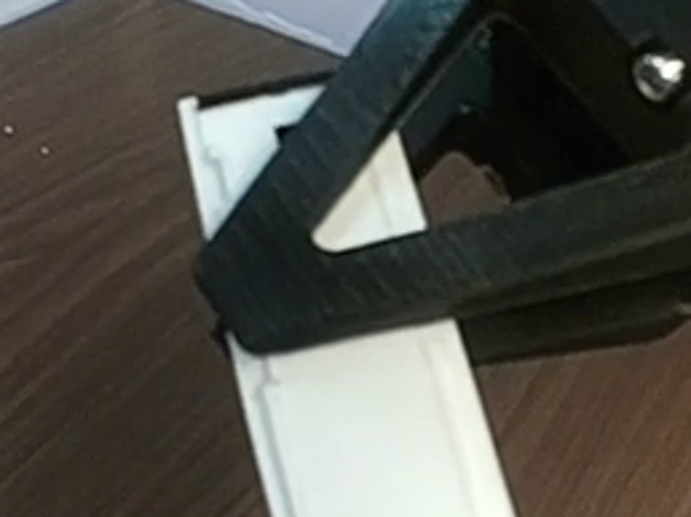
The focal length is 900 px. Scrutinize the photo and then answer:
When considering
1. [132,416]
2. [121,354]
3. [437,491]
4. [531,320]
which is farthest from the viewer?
[121,354]

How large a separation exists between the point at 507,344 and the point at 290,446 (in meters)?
0.045

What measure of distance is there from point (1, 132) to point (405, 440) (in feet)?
1.571

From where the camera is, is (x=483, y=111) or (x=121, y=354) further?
(x=121, y=354)

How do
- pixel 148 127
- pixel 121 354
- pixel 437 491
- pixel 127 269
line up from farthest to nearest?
pixel 148 127 > pixel 127 269 > pixel 121 354 > pixel 437 491

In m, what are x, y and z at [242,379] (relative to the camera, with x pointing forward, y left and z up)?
(0.113, 0.013, -0.015)

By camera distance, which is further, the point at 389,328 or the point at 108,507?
the point at 108,507

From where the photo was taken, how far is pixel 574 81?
0.405 feet

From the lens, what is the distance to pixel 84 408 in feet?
1.188

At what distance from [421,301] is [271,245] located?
0.066 ft

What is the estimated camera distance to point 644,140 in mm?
116

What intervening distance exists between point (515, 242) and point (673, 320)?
0.170 ft

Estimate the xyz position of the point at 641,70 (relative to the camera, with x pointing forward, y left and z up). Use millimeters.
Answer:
(109, -37, 25)

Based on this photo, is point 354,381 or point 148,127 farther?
point 148,127

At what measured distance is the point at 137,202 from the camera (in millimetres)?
478

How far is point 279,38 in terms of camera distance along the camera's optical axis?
64.7 centimetres

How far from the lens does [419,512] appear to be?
10.6cm

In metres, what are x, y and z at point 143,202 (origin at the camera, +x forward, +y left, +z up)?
(0.476, 0.108, 0.031)

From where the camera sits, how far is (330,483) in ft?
0.351

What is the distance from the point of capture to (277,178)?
115 millimetres

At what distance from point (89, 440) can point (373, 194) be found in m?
0.264

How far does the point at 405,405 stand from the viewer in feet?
0.362
